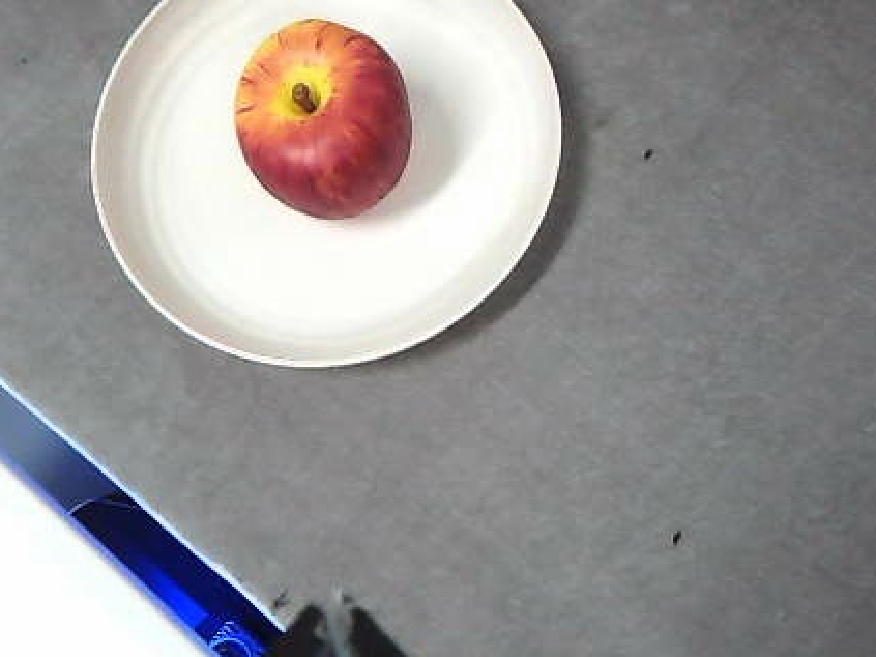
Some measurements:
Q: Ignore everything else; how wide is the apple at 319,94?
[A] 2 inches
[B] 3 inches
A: B
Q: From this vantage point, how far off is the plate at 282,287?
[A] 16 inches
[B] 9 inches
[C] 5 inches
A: A
